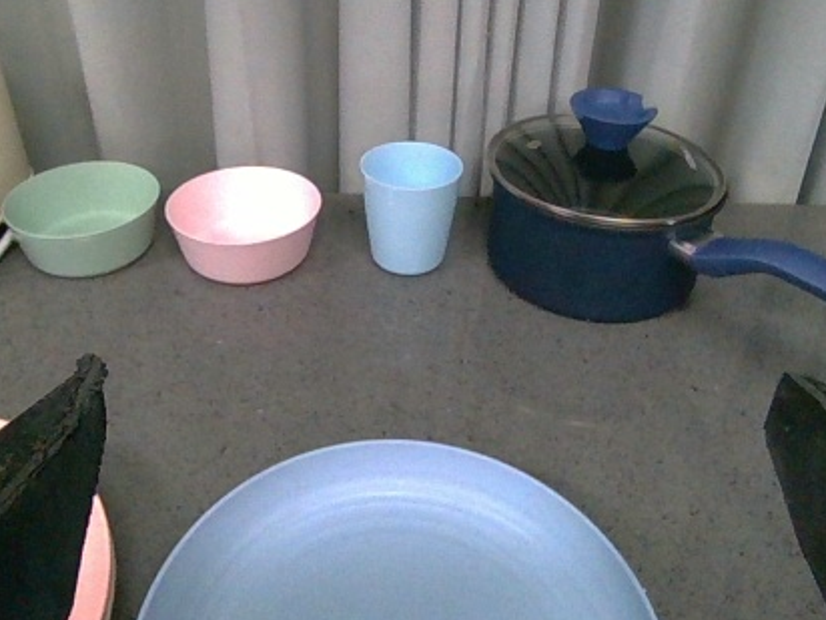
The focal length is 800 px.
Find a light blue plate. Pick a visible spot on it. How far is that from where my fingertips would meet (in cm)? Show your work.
Where the fingertips would meet: pixel (428, 395), depth ≈ 10.0 cm
Light blue plate: pixel (397, 580), depth ≈ 37.9 cm
Ahead = object depth - fingertip depth = 37.9 - 10.0 = 27.9 cm
Right of the fingertips ≈ 0.7 cm
Down from the fingertips ≈ 15.1 cm
Distance = sqrt(ahead^2 + right^2 + down^2) = sqrt(27.9^2 + 0.7^2 + 15.1^2) = 31.7 cm
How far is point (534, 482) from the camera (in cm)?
40.6
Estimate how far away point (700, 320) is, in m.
0.561
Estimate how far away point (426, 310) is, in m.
0.569
